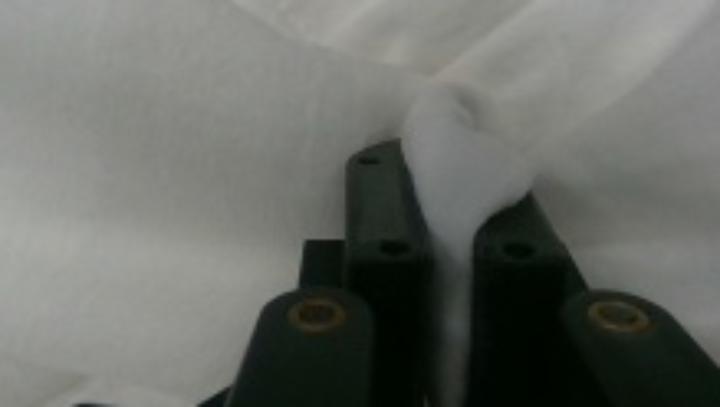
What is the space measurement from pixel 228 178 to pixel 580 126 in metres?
0.07

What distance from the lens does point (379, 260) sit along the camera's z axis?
0.08m

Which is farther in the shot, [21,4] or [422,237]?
[21,4]

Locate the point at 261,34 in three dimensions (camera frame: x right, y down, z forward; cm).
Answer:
(-2.1, -3.6, 15.1)

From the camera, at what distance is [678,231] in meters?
0.14

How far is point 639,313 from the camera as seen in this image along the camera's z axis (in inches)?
2.88

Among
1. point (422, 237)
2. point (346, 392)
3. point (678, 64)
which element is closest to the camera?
point (346, 392)

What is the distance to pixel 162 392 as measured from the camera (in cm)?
14.5

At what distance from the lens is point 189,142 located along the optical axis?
0.15m

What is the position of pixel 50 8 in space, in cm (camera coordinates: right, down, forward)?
(-7.0, -4.5, 16.0)

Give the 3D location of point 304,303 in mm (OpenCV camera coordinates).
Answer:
(-6, 11, 76)

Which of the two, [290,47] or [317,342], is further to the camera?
[290,47]

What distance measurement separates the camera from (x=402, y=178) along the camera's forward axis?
0.10 metres

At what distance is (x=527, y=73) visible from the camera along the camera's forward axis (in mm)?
147

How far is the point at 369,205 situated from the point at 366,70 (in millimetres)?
59

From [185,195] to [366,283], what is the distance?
0.271 feet

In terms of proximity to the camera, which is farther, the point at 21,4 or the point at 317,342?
the point at 21,4

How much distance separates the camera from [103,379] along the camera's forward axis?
0.14 metres

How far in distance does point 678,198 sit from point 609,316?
2.92 inches

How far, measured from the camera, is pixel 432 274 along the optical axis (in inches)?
3.51

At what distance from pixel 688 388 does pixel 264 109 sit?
0.335 ft

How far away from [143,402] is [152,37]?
0.252 feet

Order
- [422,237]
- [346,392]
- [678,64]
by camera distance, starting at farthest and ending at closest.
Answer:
[678,64]
[422,237]
[346,392]
